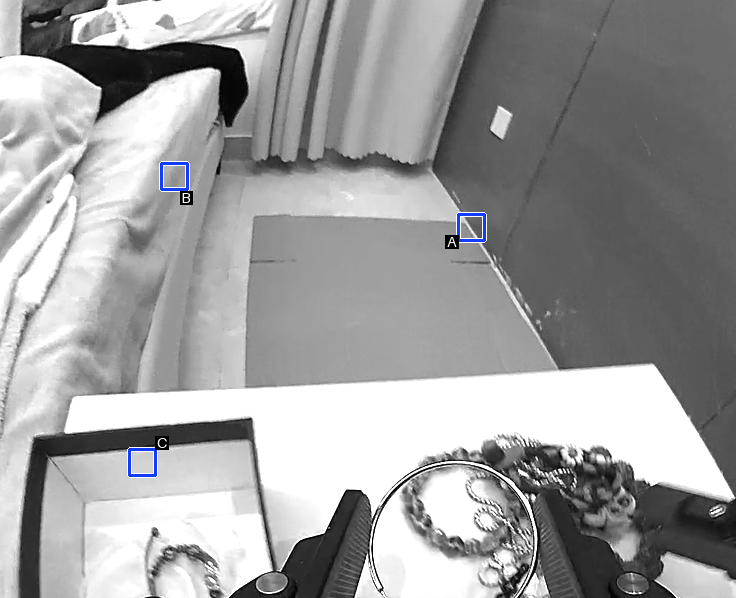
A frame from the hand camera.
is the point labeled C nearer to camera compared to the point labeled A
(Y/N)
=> Y
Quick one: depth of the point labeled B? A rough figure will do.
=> around 63 cm
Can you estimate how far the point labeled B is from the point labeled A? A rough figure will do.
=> around 100 cm
